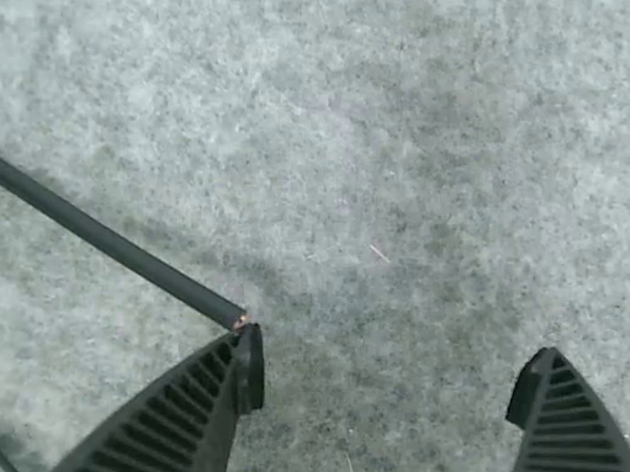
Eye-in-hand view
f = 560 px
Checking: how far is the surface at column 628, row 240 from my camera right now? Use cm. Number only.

17.9

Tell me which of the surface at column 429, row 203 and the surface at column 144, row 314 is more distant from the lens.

surface at column 429, row 203

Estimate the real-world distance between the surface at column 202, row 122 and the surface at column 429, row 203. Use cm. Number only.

6.8

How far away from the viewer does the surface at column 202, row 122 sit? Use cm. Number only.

15.2

